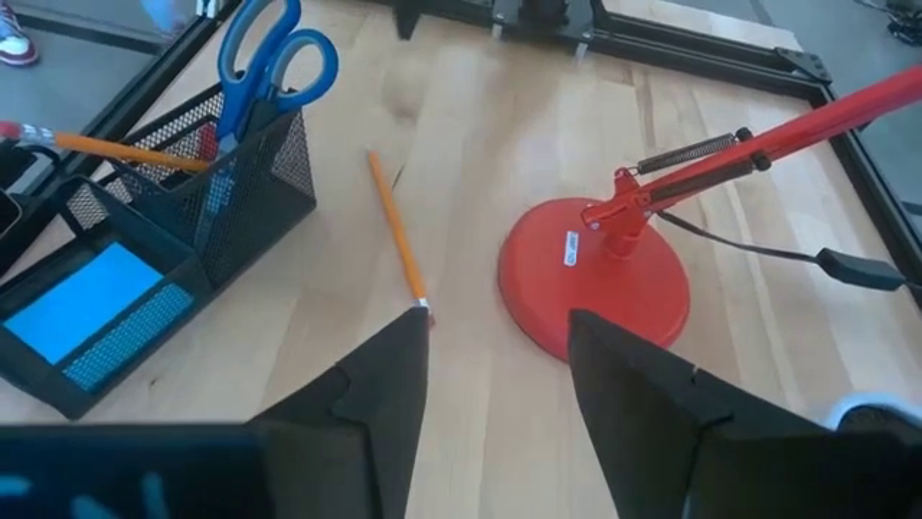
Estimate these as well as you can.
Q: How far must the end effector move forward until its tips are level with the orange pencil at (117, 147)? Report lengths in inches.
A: About 6.1 inches
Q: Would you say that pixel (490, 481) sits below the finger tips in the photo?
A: Yes
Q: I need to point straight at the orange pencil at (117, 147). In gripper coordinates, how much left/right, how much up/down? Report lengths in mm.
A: 191 millimetres to the left, then 26 millimetres up
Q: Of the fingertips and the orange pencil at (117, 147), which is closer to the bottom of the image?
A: The fingertips
